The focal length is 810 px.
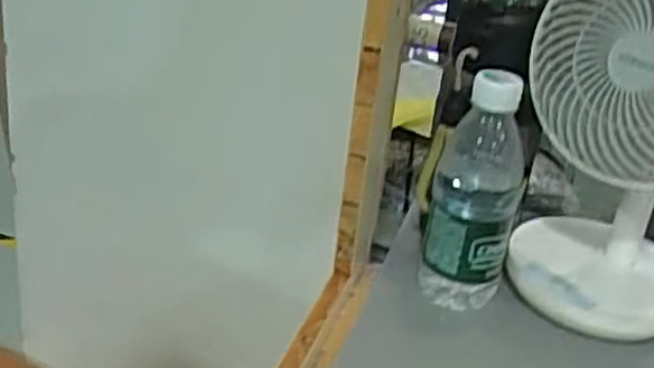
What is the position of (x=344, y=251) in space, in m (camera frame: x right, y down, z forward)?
(0.013, 0.051, 0.630)

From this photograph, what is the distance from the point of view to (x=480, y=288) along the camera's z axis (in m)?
0.61

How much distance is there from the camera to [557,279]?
0.61m

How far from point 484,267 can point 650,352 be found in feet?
0.42

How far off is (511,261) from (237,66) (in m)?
0.43

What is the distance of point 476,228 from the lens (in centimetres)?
58.7

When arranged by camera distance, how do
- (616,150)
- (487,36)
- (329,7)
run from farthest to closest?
(329,7) → (487,36) → (616,150)

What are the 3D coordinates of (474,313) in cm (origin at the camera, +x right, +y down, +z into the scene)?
(10.9, 9.6, 61.6)

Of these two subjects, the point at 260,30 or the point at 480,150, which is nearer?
the point at 480,150

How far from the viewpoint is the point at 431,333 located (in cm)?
59.4

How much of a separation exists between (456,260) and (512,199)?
0.06 metres

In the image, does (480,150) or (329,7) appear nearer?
(480,150)

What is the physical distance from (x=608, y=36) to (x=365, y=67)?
16.1 cm

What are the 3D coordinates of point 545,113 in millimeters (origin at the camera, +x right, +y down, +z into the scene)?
(160, -52, 601)

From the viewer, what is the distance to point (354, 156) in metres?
0.60

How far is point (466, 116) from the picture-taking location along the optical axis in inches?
22.88

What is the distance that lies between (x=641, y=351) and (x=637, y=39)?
0.721 feet

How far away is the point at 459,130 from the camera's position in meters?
0.60

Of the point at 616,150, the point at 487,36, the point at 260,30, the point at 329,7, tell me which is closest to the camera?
the point at 616,150

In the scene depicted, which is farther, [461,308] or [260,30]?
[260,30]

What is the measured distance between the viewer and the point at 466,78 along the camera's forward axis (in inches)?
24.23

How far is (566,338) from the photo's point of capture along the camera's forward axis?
0.60 meters

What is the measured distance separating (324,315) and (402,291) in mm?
79
